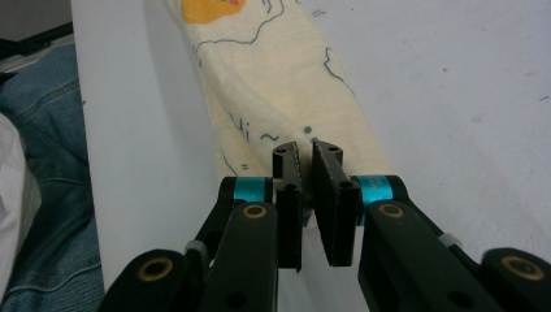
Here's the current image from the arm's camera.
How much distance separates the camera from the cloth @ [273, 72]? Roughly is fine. 16 centimeters
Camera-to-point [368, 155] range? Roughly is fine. 12 centimeters
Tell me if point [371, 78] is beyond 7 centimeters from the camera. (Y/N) Y
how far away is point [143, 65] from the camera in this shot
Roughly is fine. 19 centimeters
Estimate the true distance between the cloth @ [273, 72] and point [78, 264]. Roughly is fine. 21 centimeters
